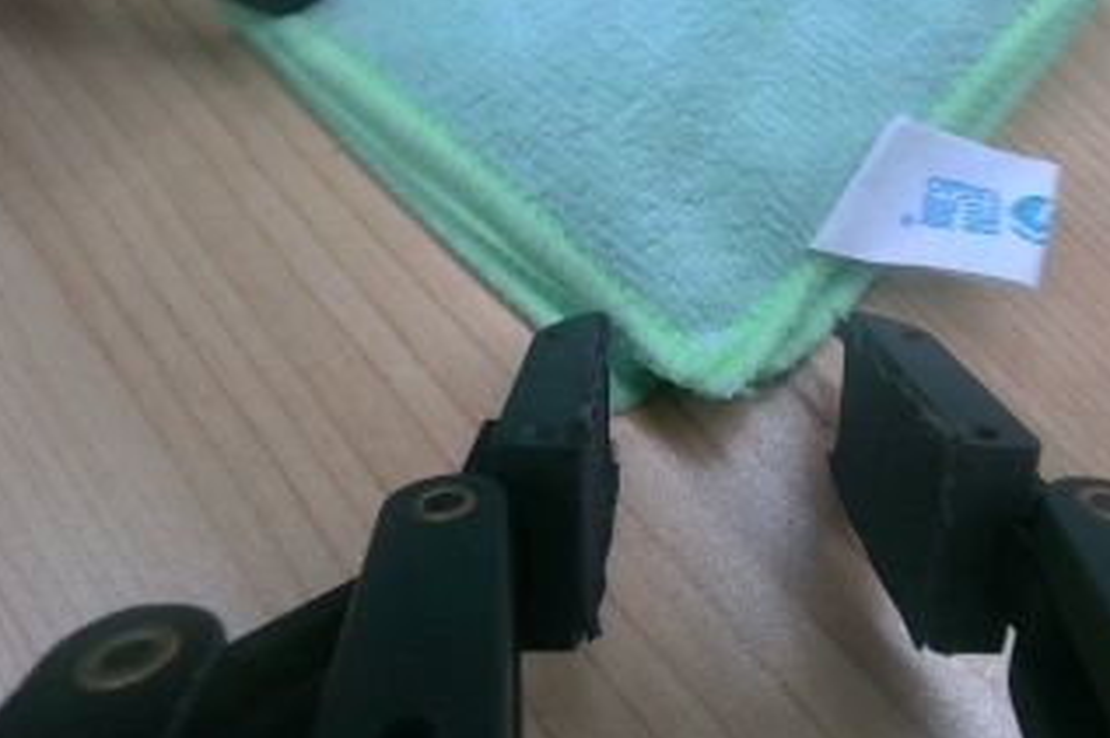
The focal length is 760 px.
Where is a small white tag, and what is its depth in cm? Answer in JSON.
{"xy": [943, 208], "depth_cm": 9.5}
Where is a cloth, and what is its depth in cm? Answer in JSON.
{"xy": [614, 85], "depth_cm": 12.3}
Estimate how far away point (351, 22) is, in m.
0.13
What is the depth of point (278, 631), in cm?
6.3
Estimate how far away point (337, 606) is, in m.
0.07
